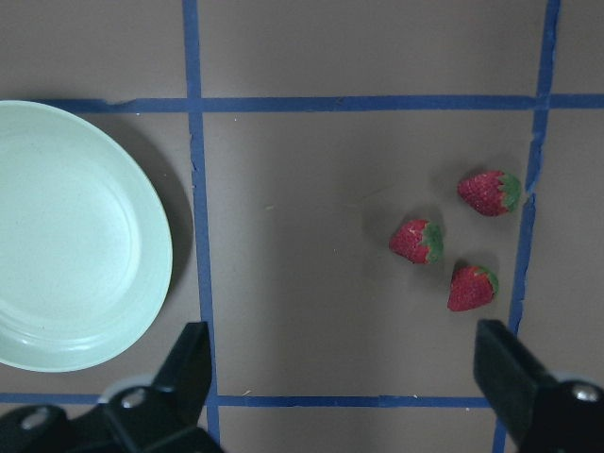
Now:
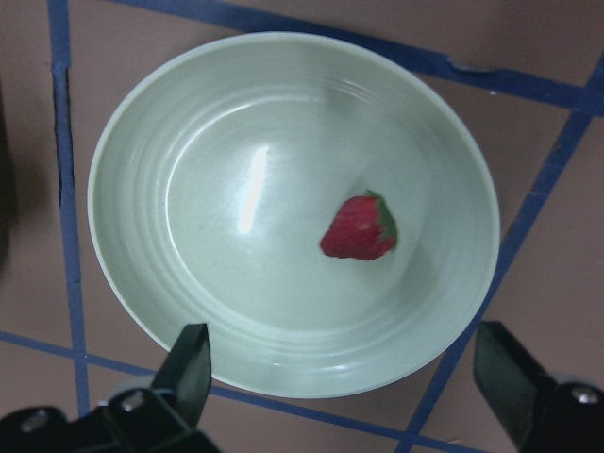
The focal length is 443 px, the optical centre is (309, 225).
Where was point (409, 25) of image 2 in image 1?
[72, 87]
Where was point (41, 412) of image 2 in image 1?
on the gripper
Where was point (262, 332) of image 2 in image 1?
[55, 331]
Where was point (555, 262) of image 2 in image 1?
[234, 217]
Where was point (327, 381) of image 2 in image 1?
[108, 357]
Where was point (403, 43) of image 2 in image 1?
[73, 98]
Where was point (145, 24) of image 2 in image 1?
out of view
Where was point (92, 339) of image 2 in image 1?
out of view
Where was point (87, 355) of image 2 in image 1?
out of view
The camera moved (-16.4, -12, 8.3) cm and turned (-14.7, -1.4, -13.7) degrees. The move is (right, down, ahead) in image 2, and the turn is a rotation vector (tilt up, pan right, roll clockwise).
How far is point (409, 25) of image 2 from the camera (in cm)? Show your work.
Match in image 1: (72, 87)
Lens distortion: small
Without the rotation = (72, 87) rotated by (14.7, 1.4, 13.7) degrees = (112, -110)
Disparity in x = 112 - 409 = -297 px
Pixels from centre = 112 - 309 = -197 px
Depth = (focal length * move right - pixels from centre * move ahead) / disparity = (443 * (-16.4) - (-197) * 8.3) / (-297) = (-7265.2 - (-1635.1)) / (-297) = -5630.1 / (-297) = 19.0 cm
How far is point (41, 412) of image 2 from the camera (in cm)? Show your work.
Match in image 1: it moves with the camera, so can't triangulate
Estimated depth ~ 9.4 cm
